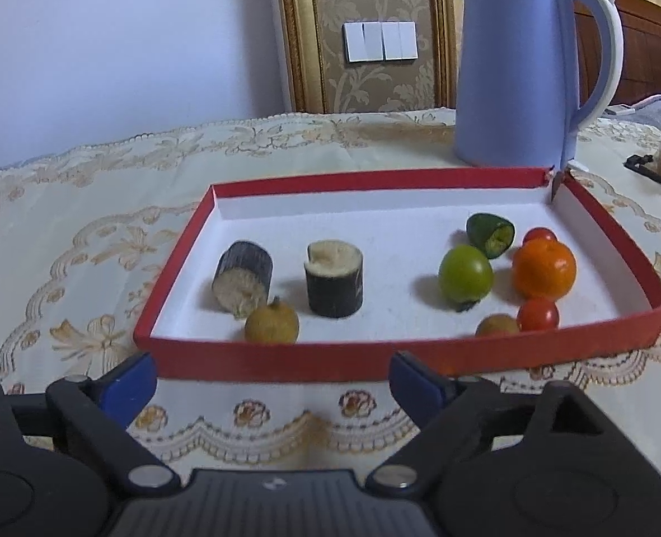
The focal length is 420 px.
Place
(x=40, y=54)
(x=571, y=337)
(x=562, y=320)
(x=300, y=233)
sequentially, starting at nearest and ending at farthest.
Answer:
(x=571, y=337), (x=562, y=320), (x=300, y=233), (x=40, y=54)

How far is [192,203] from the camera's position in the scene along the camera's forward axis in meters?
0.396

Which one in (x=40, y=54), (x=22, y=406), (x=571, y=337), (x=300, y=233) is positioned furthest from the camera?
(x=40, y=54)

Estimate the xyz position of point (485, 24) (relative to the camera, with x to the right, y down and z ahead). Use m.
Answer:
(0.170, -0.248, 0.359)

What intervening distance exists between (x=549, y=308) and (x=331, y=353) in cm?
12.9

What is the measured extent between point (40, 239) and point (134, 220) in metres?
0.110

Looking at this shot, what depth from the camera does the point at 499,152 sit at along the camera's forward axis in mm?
414

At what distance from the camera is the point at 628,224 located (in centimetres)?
32.6

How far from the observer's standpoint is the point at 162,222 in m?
0.366

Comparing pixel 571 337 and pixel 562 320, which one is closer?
pixel 571 337

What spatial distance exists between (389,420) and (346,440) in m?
0.024

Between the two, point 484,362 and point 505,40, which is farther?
point 505,40

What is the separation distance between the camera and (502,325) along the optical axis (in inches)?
8.21

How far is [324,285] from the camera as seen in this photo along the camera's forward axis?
0.236m

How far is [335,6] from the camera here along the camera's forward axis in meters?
0.772

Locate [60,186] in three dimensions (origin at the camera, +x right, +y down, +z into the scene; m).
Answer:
(-0.364, -0.111, 0.473)

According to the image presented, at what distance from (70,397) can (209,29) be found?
93.8 centimetres

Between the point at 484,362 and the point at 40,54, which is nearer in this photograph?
the point at 484,362

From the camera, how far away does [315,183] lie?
0.349 m

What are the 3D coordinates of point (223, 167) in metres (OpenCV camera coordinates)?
(-0.125, -0.120, 0.471)

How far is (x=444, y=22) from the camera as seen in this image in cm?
83.6

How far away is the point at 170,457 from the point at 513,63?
0.438 meters

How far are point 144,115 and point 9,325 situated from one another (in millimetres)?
752
